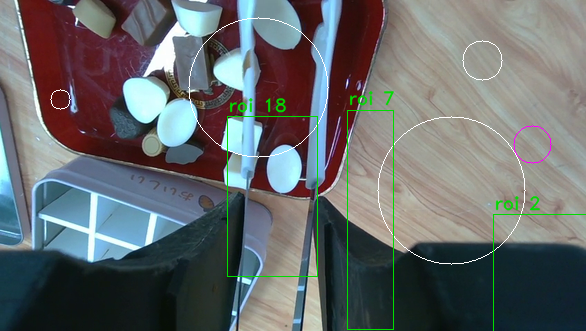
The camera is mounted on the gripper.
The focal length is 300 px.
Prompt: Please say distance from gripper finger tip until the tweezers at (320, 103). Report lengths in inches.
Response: 2.1in

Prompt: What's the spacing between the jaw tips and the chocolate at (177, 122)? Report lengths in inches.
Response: 4.8in

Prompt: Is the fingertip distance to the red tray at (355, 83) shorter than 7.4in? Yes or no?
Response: Yes

